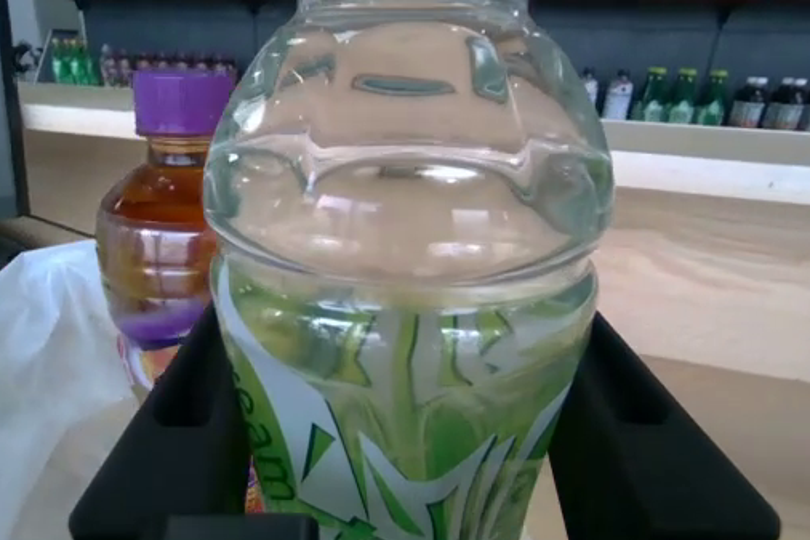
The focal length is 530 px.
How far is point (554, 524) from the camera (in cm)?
28.1
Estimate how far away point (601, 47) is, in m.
1.64
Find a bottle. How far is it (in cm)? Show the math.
Position in the image: (156, 239)
Endpoints: (138, 396), (173, 71)
Span in pixels = √((173 − 138)² + (396 − 71)²) = 327 px
Real span ≈ 10.5 cm
Distance from the camera = focal length × real span ÷ span in pixels = 530 × 10.5 ÷ 327 = 17.0 cm
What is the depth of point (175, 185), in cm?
16.0
